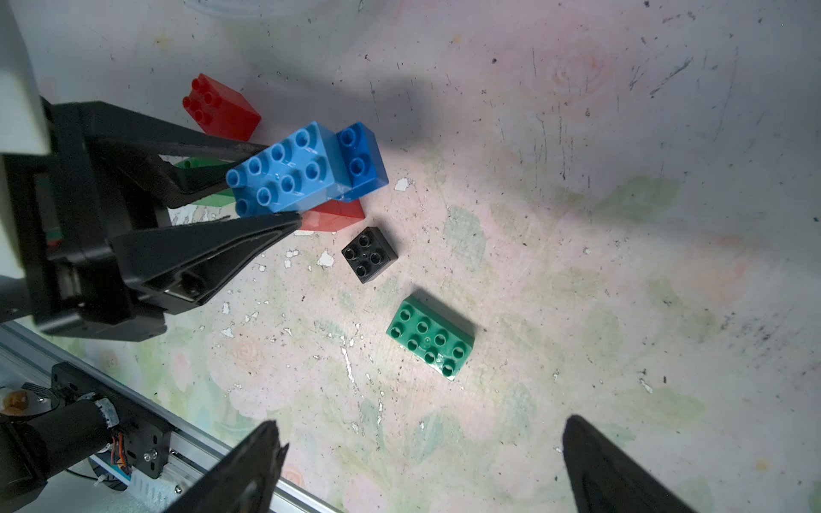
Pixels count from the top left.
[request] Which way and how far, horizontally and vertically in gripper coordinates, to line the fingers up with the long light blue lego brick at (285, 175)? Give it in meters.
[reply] left 0.068 meters / up 0.060 meters
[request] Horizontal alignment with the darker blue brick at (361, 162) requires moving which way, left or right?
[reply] left
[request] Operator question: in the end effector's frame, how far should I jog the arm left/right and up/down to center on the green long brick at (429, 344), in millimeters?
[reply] right 10 millimeters / down 66 millimeters
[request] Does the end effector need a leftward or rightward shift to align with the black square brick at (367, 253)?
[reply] left
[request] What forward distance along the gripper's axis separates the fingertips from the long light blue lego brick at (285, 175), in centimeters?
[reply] 8.8 centimeters
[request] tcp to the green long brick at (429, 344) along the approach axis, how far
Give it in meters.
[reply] 0.115 meters
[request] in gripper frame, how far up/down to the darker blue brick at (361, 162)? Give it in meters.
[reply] up 0.064 meters
